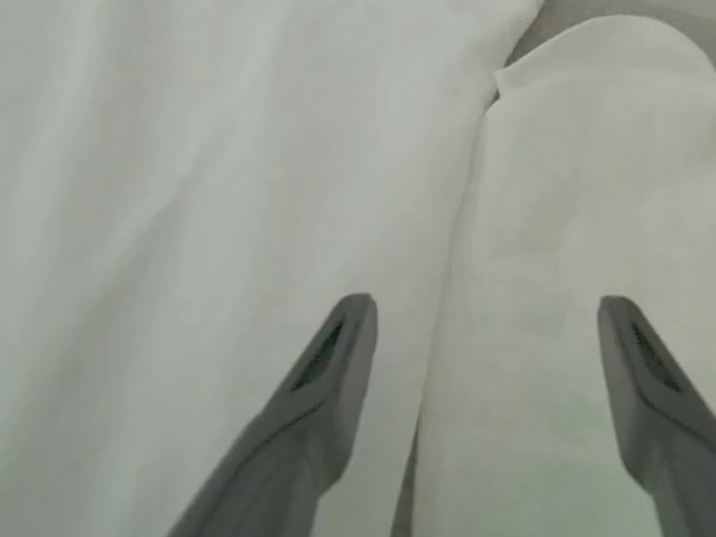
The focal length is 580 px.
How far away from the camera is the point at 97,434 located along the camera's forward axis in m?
0.11

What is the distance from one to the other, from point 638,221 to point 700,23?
0.17 m

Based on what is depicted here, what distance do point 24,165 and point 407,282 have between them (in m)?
0.09

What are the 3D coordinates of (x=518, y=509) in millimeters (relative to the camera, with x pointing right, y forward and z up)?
(29, 106, -45)

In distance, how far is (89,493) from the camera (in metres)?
0.11

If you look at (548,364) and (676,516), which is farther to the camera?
(548,364)

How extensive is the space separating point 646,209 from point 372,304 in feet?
0.30

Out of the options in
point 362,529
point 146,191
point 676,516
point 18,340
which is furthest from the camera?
point 146,191

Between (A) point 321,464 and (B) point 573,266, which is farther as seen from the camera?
(B) point 573,266

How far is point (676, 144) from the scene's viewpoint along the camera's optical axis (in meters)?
0.16

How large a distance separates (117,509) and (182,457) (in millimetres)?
12

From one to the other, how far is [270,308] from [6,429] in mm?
48

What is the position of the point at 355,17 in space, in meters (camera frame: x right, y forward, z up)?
(-0.001, 0.201, 0.087)

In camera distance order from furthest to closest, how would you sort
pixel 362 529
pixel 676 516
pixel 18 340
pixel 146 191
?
pixel 146 191
pixel 18 340
pixel 362 529
pixel 676 516

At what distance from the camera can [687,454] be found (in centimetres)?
6.8

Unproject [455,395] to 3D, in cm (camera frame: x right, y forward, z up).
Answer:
(2.0, 11.8, -2.6)

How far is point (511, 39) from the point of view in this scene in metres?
0.20

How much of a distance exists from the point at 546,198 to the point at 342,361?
8.2 cm

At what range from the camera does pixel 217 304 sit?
128 mm

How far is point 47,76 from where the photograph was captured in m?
0.17

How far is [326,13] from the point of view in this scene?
201 millimetres

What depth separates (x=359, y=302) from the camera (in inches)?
4.16

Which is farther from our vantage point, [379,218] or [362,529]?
[379,218]
